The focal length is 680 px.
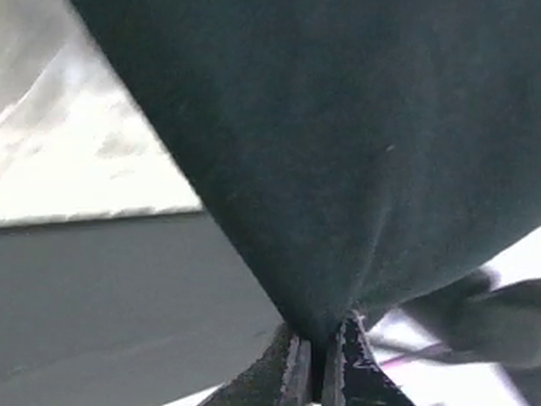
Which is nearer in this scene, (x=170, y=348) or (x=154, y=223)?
(x=154, y=223)

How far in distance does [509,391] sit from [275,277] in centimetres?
27.6

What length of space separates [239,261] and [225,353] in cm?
6.5

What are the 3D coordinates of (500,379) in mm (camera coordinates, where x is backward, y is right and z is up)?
(-367, 130, -100)

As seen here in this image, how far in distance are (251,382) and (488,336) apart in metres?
0.302

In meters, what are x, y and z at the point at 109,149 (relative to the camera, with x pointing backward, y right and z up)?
(-0.254, -0.057, 0.019)

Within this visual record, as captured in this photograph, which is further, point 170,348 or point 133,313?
point 170,348

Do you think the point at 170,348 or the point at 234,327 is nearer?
the point at 170,348

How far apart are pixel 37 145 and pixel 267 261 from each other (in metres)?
0.124

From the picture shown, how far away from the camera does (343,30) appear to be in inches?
9.03

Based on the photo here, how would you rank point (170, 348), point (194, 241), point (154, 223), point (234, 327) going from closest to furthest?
point (154, 223) < point (194, 241) < point (170, 348) < point (234, 327)

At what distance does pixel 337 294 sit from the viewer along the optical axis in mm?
141

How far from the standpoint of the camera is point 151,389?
348 mm

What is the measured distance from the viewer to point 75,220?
0.261 metres

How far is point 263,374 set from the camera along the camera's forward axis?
10.1 centimetres

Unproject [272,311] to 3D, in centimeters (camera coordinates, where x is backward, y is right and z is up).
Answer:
(-39.0, 0.2, -6.3)

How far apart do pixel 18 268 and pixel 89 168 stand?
44mm

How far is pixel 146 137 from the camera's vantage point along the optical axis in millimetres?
263

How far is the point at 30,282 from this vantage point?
0.849 feet

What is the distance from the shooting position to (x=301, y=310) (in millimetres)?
133

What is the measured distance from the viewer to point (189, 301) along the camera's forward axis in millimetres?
331

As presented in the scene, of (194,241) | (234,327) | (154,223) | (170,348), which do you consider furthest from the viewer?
(234,327)
